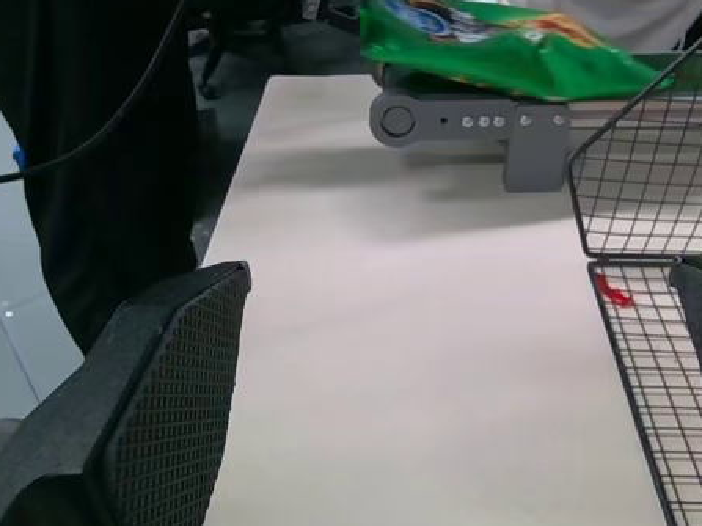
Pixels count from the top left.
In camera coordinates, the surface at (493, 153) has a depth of 49.1 centimetres.
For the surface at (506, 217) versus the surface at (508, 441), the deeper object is the surface at (506, 217).
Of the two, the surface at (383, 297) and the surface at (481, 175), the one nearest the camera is the surface at (383, 297).
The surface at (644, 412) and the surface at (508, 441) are 7.0 centimetres apart.
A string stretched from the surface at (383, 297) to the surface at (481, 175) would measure 15.6 centimetres.
